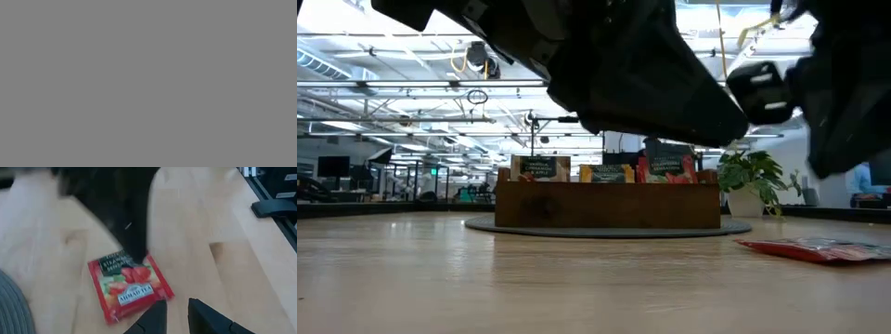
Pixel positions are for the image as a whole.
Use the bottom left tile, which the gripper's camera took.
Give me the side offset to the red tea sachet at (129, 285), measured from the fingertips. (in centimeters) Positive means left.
3.9

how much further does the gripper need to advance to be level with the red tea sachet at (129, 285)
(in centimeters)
7.9

